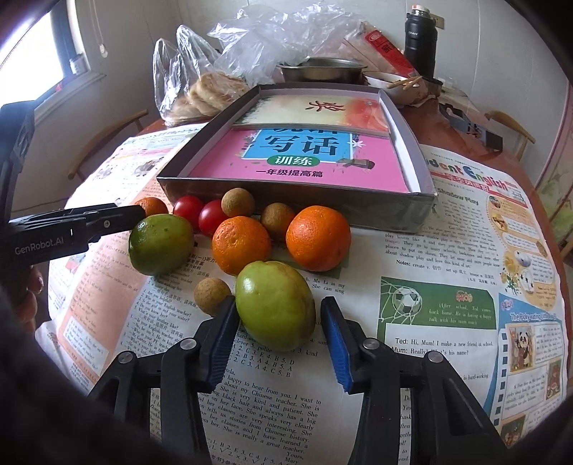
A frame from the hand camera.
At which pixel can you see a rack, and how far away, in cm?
Not in the image.
camera to the green fruit @ (274, 304) distance pls
(in cm)
9.6
